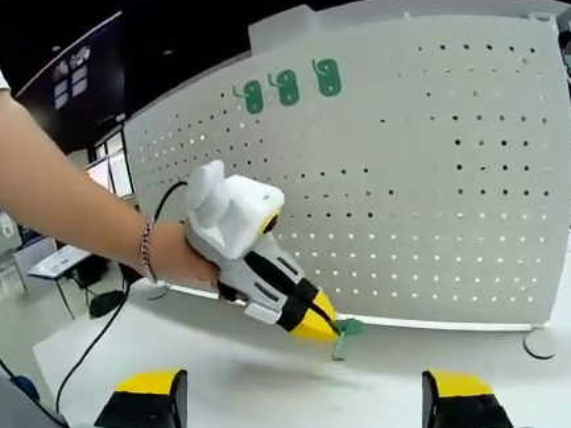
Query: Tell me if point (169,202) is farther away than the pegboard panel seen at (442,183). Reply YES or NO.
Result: YES
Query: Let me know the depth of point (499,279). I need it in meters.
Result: The depth is 0.246 meters.
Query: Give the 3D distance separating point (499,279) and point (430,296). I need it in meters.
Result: Close to 0.090 meters.
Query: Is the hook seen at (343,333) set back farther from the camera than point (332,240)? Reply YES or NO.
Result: NO
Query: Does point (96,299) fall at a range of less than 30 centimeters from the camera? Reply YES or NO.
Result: NO
